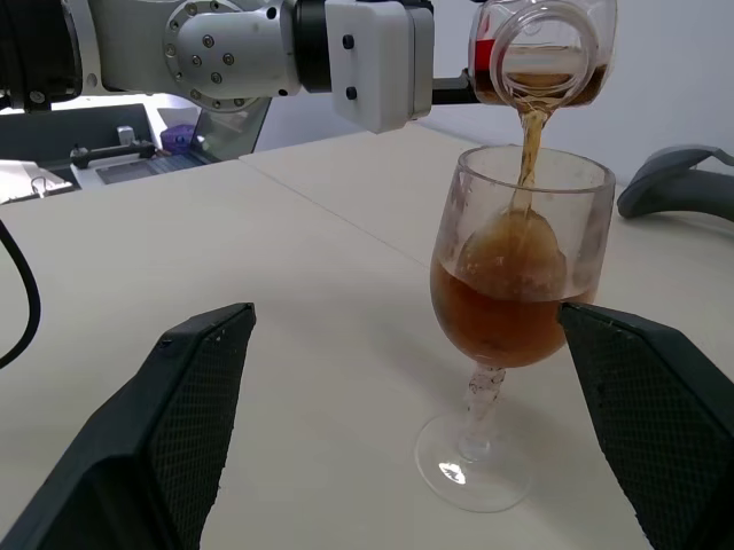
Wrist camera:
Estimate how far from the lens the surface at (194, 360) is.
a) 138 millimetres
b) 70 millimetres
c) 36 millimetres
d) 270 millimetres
b)

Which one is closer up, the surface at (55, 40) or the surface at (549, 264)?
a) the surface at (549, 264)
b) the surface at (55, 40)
a)

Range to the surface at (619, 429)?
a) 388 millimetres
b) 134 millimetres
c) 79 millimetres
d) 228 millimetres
c)

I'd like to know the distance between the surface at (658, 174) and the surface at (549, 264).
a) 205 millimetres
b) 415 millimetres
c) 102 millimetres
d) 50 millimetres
b)

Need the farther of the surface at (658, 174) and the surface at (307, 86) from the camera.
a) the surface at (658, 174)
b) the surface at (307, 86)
a)

